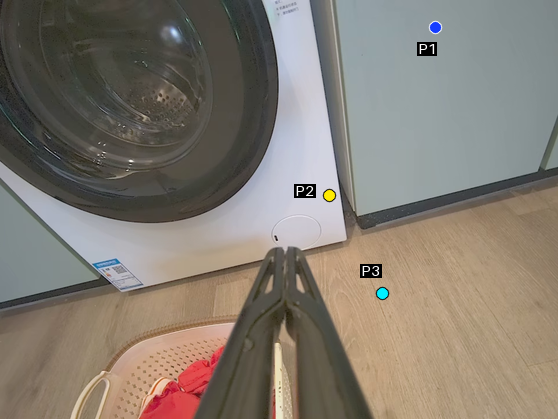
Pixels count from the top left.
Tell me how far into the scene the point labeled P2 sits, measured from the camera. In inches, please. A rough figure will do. 23 in.
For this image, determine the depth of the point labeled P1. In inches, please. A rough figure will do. 17 in.
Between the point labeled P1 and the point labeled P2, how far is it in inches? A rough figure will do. 13 in.
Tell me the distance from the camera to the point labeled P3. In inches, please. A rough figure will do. 23 in.
